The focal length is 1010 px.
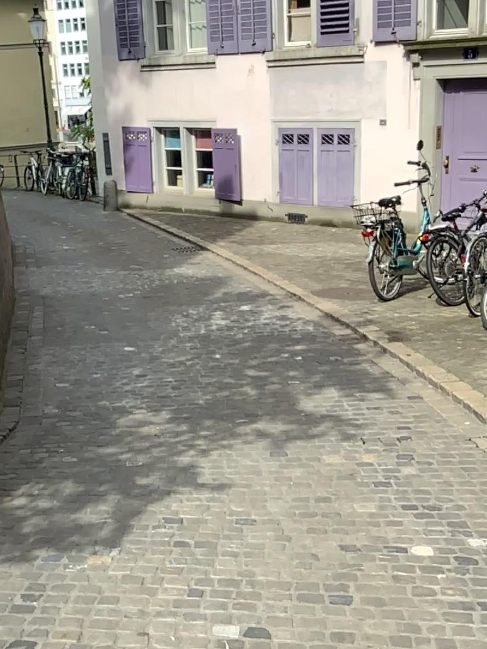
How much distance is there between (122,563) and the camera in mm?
3930

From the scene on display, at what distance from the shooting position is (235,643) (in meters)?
3.26

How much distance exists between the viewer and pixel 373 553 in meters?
4.07

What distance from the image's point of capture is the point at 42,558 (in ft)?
13.0

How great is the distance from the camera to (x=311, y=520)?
4440 mm
